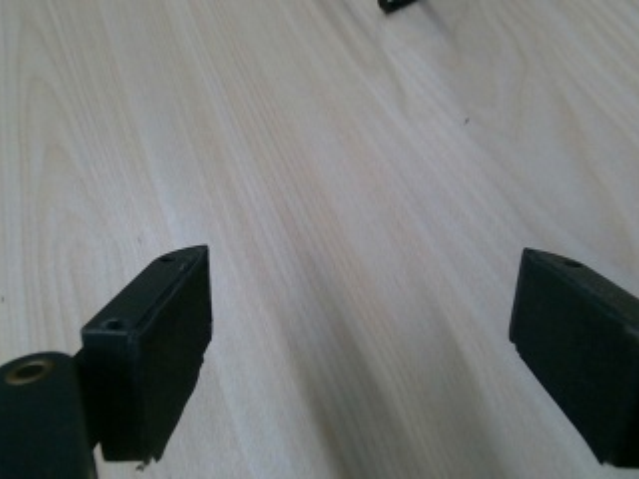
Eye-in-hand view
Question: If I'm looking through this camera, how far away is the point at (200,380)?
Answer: 140 mm

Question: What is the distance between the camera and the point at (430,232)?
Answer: 147 mm

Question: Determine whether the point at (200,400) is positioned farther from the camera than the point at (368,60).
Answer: no

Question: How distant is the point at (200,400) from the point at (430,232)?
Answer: 93 mm

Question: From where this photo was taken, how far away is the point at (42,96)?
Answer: 195 mm

